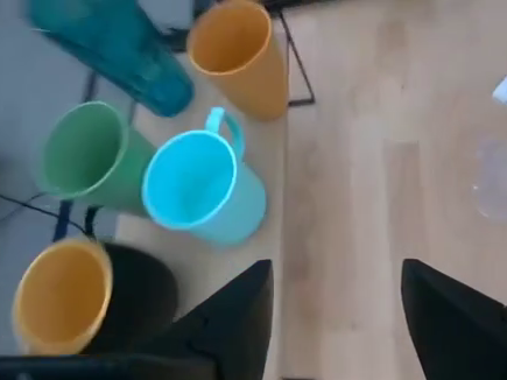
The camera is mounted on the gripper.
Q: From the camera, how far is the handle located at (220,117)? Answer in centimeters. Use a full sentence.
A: In camera coordinates, the handle located at (220,117) has a depth of 32.9 centimeters.
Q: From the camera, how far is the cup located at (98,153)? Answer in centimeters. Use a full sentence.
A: In camera coordinates, the cup located at (98,153) has a depth of 32.9 centimeters.
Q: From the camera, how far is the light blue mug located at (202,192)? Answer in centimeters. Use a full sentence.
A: In camera coordinates, the light blue mug located at (202,192) has a depth of 35.2 centimeters.
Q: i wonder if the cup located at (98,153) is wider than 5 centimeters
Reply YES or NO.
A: YES
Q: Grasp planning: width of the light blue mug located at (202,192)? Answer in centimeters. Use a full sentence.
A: The span of the light blue mug located at (202,192) from edge to edge is 8.2 centimeters.
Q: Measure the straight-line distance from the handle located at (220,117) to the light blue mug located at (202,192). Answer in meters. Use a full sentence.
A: Going straight from the handle located at (220,117) to the light blue mug located at (202,192) covers 0.073 meters.
